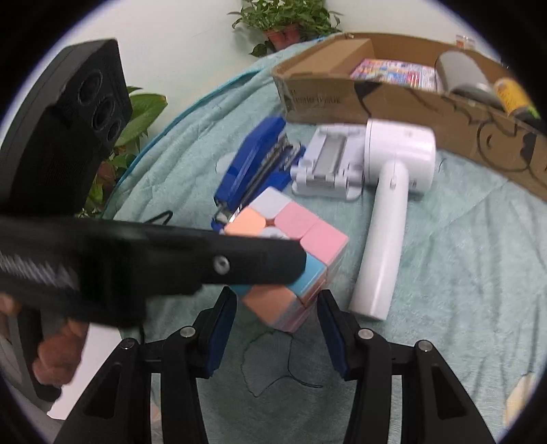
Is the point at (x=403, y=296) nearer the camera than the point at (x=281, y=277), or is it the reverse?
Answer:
the point at (x=281, y=277)
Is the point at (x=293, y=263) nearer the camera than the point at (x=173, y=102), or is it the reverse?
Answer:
the point at (x=293, y=263)
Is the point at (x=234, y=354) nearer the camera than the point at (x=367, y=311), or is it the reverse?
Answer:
the point at (x=367, y=311)
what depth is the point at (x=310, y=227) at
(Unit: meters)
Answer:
0.109 m
